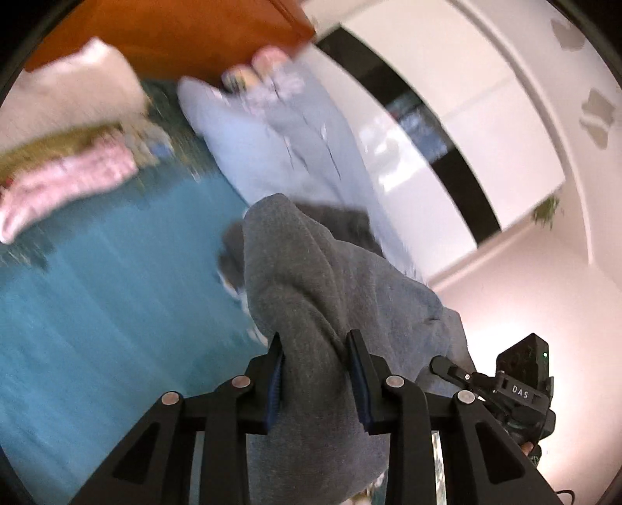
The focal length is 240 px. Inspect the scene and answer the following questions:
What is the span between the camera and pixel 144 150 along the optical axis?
0.376m

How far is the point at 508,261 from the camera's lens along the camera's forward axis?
8.366 ft

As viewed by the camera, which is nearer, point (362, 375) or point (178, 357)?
point (362, 375)

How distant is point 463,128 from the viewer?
1.279 m

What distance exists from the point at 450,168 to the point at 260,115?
1.441 metres

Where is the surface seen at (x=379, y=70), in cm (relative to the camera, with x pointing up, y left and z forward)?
(143.5, -46.2, 121.4)

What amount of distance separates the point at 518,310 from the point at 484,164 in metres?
1.808

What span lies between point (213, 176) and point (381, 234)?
0.934m

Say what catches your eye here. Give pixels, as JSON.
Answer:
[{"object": "grey knit garment", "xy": [307, 280]}, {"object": "bed", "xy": [280, 136]}, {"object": "teal floral bedspread", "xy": [97, 303]}]

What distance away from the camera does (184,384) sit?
0.252 m

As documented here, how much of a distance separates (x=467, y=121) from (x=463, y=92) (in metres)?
0.241

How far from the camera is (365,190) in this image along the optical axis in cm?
109.5

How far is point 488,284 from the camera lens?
264.0 cm

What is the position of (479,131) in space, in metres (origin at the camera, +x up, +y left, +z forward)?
(1.055, -1.241, 1.244)

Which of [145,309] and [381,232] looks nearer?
[145,309]

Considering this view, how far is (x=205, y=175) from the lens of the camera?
0.502 m

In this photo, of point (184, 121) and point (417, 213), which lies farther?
point (417, 213)

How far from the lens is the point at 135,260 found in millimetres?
280
